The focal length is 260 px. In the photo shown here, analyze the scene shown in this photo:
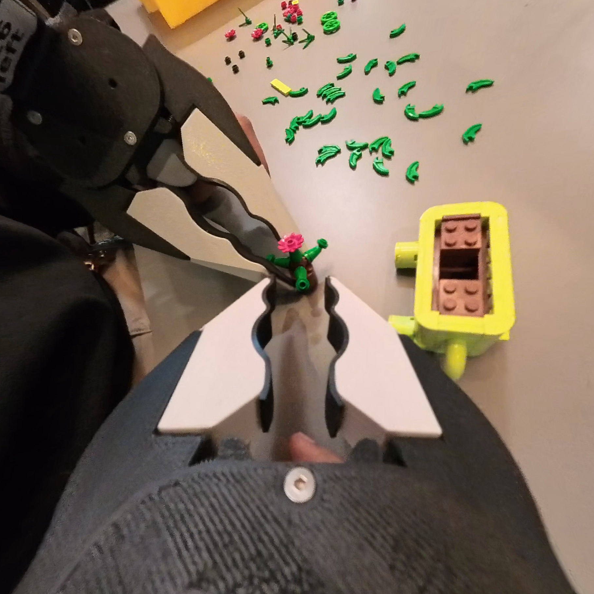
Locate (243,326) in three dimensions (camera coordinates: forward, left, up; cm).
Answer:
(9.6, 1.9, -1.1)

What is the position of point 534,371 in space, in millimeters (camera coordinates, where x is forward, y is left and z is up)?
(127, -117, -37)

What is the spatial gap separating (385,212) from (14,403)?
25.3 centimetres

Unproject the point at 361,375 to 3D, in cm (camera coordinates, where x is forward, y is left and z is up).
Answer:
(7.7, -1.9, -2.3)

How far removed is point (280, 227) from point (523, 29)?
0.912ft

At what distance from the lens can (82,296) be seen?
205 mm

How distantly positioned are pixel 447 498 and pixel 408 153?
22.1 cm

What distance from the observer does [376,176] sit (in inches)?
7.94

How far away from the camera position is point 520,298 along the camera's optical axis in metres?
0.141

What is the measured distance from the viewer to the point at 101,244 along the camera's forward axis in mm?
286

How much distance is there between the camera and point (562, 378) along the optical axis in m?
0.122

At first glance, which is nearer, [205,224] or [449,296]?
[449,296]

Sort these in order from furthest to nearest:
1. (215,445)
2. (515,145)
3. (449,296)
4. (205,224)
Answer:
(515,145)
(205,224)
(449,296)
(215,445)

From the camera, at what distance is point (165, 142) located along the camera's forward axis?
153 millimetres

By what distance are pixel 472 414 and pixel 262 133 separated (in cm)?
28.2

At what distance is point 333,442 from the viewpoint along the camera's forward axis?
0.138m

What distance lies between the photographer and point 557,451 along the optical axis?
11.3 centimetres

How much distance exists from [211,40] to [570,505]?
1.832ft

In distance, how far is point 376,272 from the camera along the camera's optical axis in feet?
0.559

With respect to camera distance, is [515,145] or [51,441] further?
[515,145]

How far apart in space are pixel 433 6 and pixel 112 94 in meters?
0.327

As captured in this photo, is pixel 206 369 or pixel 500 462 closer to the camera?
pixel 500 462

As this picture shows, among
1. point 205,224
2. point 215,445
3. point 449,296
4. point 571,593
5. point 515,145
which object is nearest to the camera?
point 571,593
